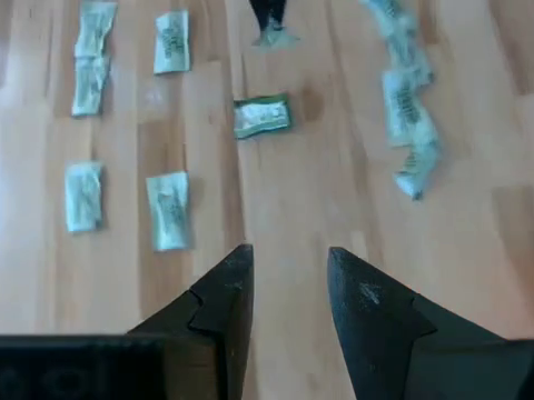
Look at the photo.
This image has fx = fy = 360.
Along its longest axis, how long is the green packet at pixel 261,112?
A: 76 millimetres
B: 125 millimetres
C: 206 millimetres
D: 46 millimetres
D: 46 millimetres
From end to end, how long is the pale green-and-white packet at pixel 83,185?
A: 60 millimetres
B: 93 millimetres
A: 60 millimetres
